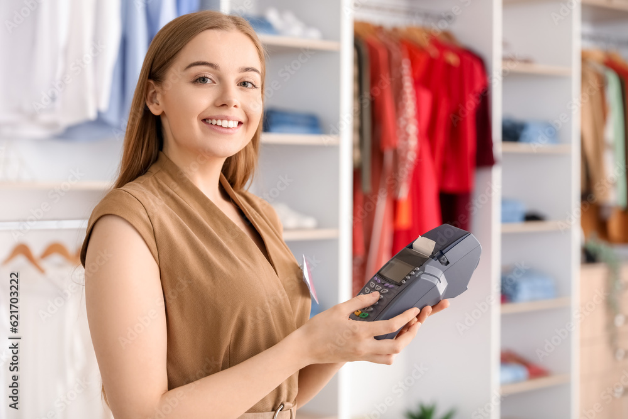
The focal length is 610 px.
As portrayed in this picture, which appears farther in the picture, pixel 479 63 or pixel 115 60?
pixel 479 63

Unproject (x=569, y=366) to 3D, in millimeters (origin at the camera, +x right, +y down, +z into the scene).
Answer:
(1308, 804, 3121)

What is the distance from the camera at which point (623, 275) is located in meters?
3.32

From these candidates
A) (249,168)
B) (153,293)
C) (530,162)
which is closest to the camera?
(153,293)

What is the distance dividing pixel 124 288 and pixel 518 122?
2.67 metres

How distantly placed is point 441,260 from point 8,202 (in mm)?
1625

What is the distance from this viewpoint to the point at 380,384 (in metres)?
3.18

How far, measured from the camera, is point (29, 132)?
6.58 ft

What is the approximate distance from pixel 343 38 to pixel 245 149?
1.27 m

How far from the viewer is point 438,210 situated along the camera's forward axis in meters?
2.77

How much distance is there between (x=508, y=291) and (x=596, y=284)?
21.2 inches

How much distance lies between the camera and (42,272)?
1.65m

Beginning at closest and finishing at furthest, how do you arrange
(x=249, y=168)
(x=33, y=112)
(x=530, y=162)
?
1. (x=249, y=168)
2. (x=33, y=112)
3. (x=530, y=162)

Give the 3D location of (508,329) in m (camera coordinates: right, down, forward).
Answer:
(1.07, 0.66, 3.37)

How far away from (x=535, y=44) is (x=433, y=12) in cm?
61

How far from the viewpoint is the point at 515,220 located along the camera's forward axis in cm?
308

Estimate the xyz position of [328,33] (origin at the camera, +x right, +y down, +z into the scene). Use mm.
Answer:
(56, -700, 2426)

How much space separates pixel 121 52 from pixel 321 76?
2.53ft

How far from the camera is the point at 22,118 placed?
1.99 meters

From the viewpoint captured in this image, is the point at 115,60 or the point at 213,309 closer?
the point at 213,309

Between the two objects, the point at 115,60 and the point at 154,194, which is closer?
the point at 154,194

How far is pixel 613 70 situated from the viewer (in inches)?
137

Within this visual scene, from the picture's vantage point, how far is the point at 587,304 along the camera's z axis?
3229 mm
